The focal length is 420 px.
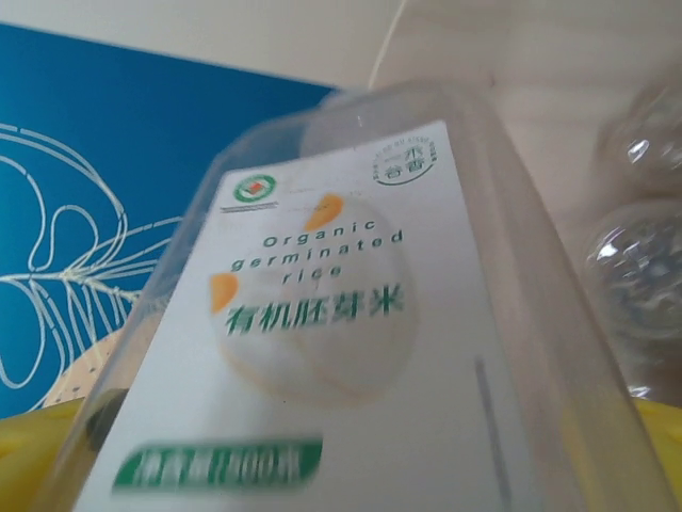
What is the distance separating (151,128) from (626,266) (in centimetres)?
33.8

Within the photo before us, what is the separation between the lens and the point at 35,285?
30.6 centimetres

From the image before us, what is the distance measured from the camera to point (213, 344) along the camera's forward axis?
0.076 meters

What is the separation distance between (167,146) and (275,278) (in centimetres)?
30.7

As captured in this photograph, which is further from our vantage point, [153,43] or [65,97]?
[153,43]

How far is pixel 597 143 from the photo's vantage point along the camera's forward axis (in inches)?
8.44

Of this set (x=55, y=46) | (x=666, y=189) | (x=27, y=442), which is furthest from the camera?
(x=55, y=46)

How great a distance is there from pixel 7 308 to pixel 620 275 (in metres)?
0.386

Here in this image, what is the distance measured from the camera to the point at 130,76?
0.328 metres

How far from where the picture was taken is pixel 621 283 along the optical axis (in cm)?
19.0

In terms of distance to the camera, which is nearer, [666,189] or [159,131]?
[666,189]

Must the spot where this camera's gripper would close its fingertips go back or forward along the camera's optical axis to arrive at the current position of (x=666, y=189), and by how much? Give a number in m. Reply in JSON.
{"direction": "forward", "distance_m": 0.096}

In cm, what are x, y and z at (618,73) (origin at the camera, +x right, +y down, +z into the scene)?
(12.4, -8.2, 18.6)

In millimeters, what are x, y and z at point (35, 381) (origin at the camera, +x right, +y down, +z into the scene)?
(-228, 94, 309)

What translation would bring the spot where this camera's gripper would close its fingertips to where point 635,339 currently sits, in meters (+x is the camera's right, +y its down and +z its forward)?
(0.134, 0.004, 0.097)

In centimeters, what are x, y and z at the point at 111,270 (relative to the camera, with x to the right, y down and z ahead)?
(-18.2, 1.2, 32.9)

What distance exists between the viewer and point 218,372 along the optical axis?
71mm

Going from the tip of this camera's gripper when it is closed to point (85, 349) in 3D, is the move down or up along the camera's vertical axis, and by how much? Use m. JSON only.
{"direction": "down", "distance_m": 0.038}

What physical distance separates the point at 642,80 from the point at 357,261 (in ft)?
0.633

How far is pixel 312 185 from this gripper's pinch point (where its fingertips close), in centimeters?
5.4

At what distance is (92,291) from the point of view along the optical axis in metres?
0.323

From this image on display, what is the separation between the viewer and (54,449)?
69 millimetres

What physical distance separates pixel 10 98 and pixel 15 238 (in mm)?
99

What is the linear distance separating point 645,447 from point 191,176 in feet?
1.152

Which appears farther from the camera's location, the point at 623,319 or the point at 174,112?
the point at 174,112

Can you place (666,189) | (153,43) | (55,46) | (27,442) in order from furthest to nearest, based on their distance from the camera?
(153,43), (55,46), (666,189), (27,442)

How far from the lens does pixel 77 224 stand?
1.038ft
